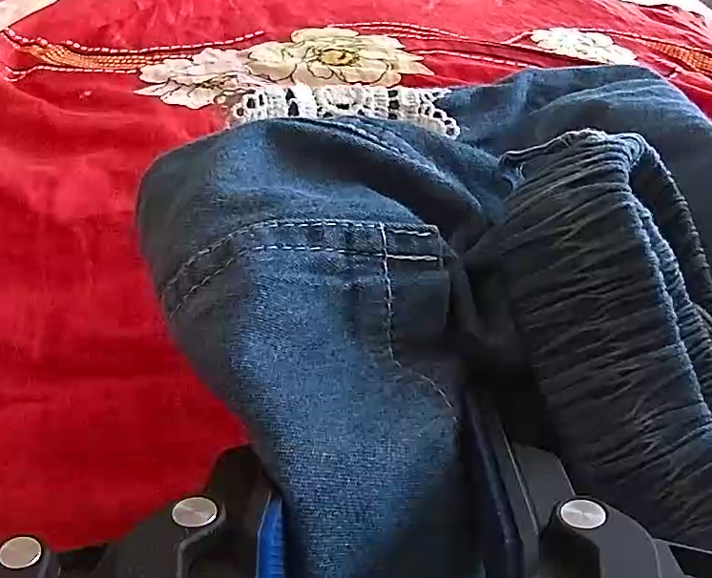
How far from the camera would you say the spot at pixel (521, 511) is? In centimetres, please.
About 8.1 centimetres
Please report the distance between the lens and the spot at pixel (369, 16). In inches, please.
About 18.8 inches
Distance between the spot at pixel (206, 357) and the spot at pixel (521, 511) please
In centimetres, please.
About 6.0 centimetres
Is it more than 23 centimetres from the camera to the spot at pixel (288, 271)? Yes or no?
No
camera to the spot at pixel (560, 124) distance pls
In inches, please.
About 6.6 inches
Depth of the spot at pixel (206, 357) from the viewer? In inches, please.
About 4.1 inches
